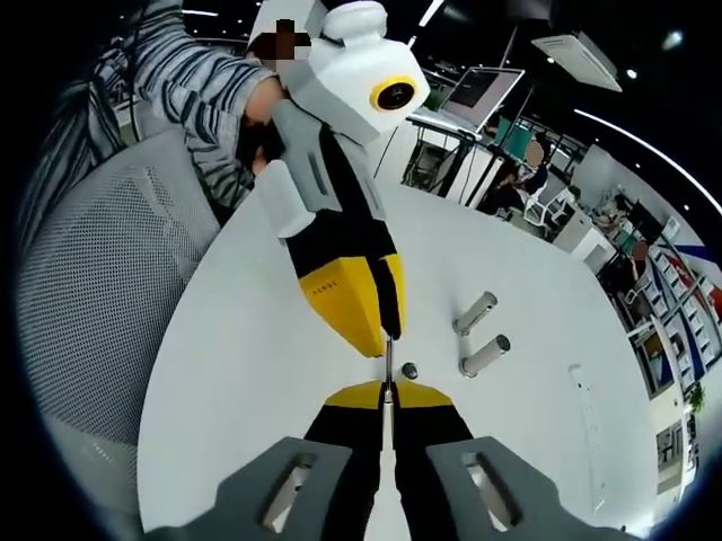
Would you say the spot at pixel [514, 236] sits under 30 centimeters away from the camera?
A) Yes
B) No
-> B
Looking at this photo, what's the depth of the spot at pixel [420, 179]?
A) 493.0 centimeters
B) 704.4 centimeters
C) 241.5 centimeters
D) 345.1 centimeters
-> C
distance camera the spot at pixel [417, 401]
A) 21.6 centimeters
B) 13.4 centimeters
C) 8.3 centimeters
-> C
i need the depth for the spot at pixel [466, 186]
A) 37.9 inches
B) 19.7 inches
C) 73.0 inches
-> C
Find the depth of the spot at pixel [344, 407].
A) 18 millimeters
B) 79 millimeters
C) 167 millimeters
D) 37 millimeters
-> B
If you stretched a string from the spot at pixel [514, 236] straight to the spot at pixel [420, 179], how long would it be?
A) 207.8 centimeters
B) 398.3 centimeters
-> A
